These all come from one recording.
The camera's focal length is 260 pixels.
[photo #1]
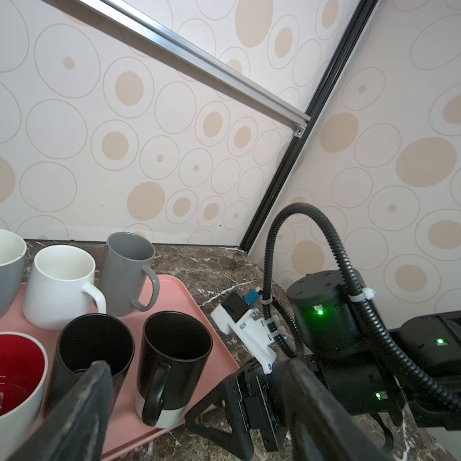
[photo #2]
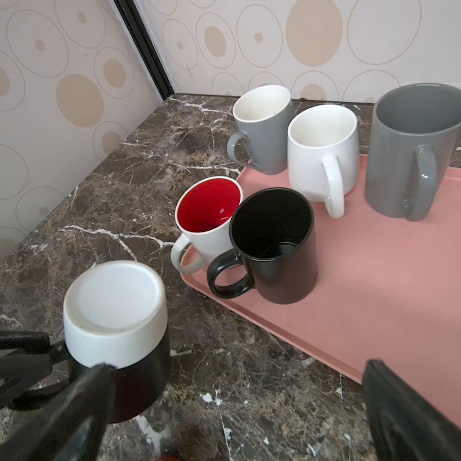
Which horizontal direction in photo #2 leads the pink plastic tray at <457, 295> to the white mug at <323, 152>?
left
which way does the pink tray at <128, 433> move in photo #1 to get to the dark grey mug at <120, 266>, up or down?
up
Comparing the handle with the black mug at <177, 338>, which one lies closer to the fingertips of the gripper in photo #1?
the handle
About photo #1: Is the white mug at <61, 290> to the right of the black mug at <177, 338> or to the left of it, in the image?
left
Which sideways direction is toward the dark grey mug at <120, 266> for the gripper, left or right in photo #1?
left
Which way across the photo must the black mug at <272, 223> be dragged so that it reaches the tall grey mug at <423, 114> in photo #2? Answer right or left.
right
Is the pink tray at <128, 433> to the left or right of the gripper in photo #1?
left
